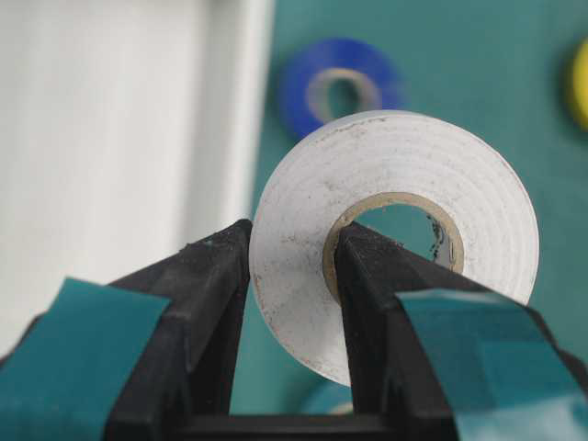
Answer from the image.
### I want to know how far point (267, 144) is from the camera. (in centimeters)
38.3 centimeters

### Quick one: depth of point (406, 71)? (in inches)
15.1 inches

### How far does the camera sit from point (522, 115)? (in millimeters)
388 millimeters

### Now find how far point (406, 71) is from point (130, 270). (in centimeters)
29.9 centimeters

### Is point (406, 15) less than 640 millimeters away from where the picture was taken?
yes

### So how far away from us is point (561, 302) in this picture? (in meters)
0.098 meters

